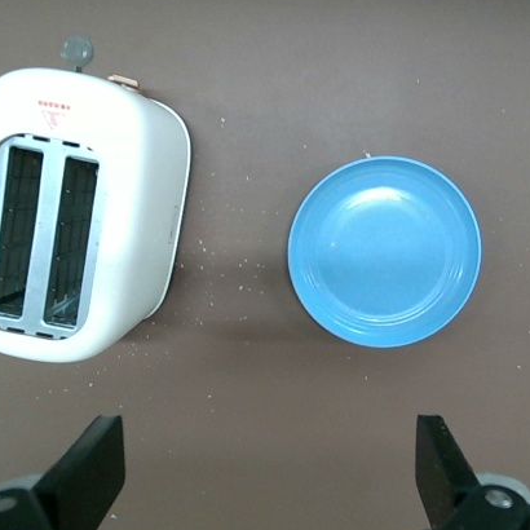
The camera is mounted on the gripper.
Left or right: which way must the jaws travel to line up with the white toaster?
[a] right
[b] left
[b] left

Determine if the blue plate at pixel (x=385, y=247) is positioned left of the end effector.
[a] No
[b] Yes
[a] No

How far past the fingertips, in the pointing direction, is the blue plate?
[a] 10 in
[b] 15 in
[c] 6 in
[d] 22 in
[b] 15 in

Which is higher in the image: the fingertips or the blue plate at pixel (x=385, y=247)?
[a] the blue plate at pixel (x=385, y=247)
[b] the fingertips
[a] the blue plate at pixel (x=385, y=247)

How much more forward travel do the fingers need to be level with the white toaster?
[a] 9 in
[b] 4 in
[a] 9 in

